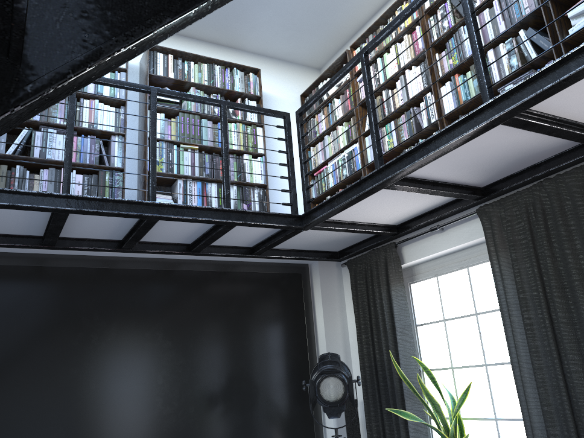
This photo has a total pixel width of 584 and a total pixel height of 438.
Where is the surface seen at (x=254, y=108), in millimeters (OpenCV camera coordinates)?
(-280, -818, 3945)

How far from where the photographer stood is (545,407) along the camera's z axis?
2.96 metres

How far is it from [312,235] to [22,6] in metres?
3.99

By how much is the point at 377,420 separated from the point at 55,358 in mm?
2450

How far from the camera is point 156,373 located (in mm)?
4089

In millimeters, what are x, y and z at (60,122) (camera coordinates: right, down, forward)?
(-1688, -703, 3898)

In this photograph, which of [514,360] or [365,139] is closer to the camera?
[514,360]

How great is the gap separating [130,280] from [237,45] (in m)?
2.47

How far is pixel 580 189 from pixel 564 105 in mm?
623

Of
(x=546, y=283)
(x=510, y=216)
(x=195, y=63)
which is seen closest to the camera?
(x=546, y=283)

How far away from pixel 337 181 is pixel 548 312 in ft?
7.10

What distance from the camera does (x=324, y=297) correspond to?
15.9 feet

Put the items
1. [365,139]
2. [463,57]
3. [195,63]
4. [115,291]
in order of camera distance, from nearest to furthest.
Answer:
1. [463,57]
2. [115,291]
3. [365,139]
4. [195,63]

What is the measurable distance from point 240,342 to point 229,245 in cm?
81

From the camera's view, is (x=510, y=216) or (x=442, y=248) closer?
(x=510, y=216)

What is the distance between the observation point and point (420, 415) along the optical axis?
3.90 m

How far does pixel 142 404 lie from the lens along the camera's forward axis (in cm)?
398

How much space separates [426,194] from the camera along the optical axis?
357 cm

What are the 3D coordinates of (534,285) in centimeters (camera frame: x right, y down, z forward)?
(142, 39, 312)

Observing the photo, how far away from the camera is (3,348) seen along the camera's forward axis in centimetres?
366

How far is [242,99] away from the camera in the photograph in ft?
15.9

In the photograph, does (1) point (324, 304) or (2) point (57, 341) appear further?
(1) point (324, 304)

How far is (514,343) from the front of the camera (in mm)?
3155
